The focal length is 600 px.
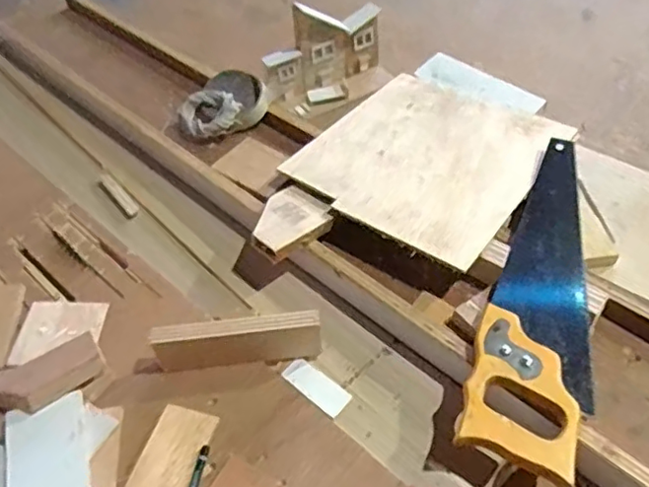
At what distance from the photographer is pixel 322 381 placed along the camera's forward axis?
571 millimetres

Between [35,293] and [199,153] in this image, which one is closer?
[35,293]

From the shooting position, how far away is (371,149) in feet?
2.38

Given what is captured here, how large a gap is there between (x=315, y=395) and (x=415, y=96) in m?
0.45

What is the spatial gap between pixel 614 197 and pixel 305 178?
1.183 ft

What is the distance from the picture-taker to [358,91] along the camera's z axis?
2.946ft

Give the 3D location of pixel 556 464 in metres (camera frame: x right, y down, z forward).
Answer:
(0.180, 0.172, 0.464)

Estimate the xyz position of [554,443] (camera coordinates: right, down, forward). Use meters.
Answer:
(0.183, 0.159, 0.475)

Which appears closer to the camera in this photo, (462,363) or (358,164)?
(462,363)

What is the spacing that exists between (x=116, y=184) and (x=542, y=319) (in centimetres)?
53.0

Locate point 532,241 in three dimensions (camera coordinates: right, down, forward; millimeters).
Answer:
(213, -3, 614)

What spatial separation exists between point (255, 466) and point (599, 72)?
799mm

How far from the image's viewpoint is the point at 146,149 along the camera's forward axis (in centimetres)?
79.0

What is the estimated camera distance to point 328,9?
106.7cm

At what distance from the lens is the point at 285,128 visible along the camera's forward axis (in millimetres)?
830

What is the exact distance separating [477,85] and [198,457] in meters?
0.63

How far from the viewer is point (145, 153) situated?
2.569 ft

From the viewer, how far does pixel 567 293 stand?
0.57m

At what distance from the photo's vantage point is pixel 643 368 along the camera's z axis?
55.8cm

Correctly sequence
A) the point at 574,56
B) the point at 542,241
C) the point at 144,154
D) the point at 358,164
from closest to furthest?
the point at 542,241 < the point at 358,164 < the point at 144,154 < the point at 574,56

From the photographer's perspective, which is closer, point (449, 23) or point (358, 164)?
point (358, 164)

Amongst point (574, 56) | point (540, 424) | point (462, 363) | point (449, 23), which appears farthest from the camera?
point (449, 23)

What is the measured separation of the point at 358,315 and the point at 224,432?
17.8 cm
